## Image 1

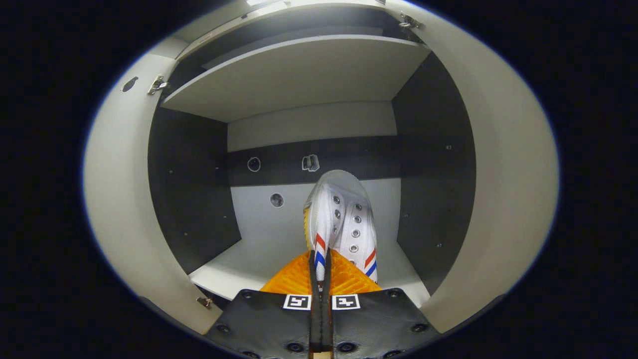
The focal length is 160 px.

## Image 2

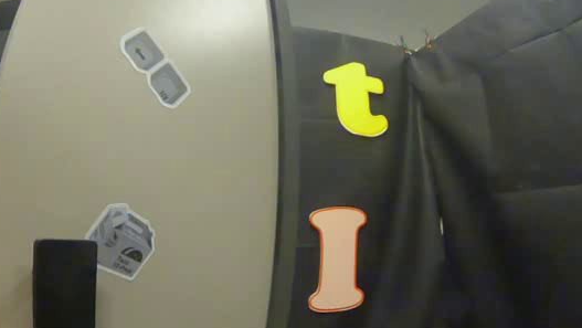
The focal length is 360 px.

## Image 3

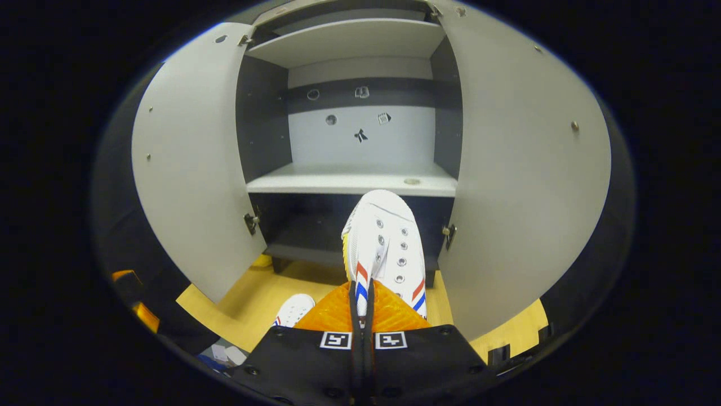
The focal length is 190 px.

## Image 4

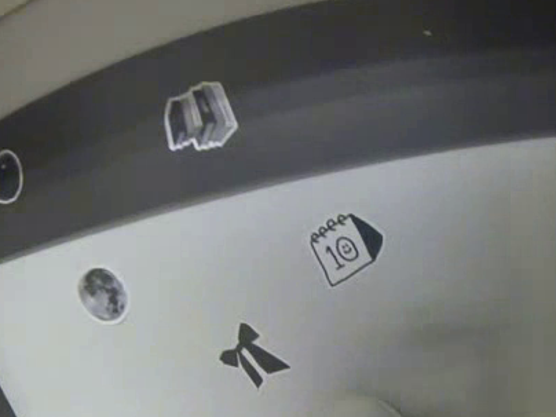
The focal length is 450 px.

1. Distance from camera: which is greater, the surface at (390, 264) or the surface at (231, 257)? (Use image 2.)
The surface at (390, 264)
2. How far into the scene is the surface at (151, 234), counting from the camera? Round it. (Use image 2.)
24cm
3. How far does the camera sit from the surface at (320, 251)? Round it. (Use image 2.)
85cm
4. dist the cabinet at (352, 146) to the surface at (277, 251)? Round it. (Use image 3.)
42cm
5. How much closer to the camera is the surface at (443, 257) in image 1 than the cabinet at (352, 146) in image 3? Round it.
41cm
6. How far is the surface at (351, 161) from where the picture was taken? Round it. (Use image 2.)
97cm
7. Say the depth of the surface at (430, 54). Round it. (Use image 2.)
109cm
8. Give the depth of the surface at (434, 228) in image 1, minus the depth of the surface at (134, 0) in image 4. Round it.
-7cm
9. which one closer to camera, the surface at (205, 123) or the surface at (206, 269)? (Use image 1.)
The surface at (206, 269)
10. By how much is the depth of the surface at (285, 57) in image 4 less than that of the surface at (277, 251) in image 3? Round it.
17cm
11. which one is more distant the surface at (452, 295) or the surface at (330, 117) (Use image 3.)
The surface at (330, 117)
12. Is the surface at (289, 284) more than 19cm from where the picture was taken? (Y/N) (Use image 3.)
Y
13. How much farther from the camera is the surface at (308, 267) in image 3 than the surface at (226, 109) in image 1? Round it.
19cm
